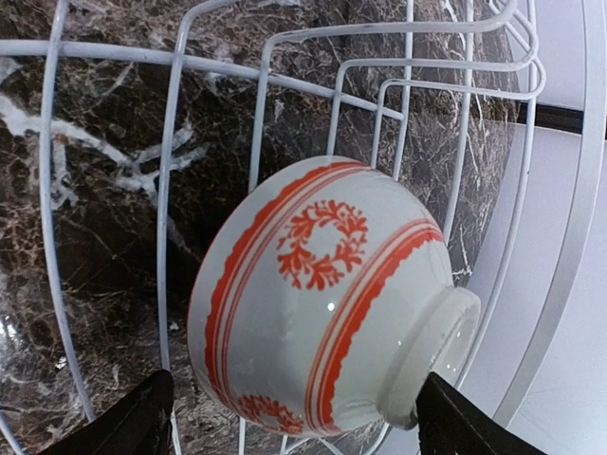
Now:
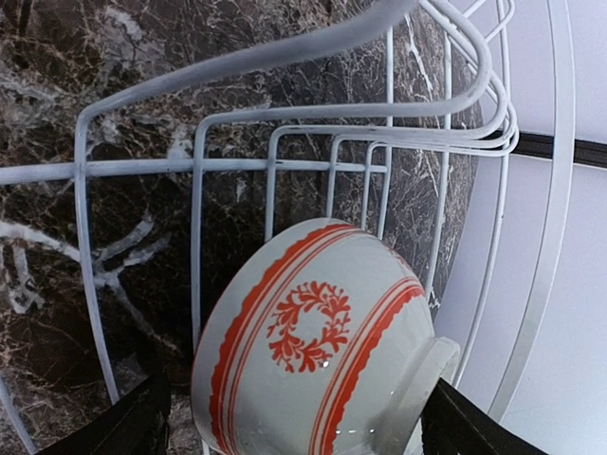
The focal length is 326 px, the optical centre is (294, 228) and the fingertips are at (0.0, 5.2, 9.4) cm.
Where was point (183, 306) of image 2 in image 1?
[216, 220]
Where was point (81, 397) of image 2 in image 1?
[103, 307]
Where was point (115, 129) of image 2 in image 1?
[161, 41]
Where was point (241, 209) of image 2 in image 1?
[279, 130]
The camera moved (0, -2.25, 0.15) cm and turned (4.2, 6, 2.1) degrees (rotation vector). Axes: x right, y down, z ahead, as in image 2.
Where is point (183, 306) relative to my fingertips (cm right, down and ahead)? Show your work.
Match in image 1: (216, 220)
Lens distortion: too large to triangulate
Depth by eye ≈ 11.5 cm
Right of the camera ≈ -4.2 cm
Down from the camera ≈ 2.9 cm
From the fingertips = (right, down, depth) − fingertips = (-4.2, 2.9, 11.5) − (0.0, 5.2, 9.4) = (-4.2, -2.3, 2.1) cm
Between the fingers? no
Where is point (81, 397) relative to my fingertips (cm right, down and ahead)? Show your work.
Match in image 1: (103, 307)
Lens distortion: too large to triangulate
Depth by eye ≈ 8.7 cm
Right of the camera ≈ -7.5 cm
Down from the camera ≈ 6.0 cm
From the fingertips = (right, down, depth) − fingertips = (-7.5, 6.0, 8.7) − (0.0, 5.2, 9.4) = (-7.5, 0.8, -0.7) cm
Between the fingers? no
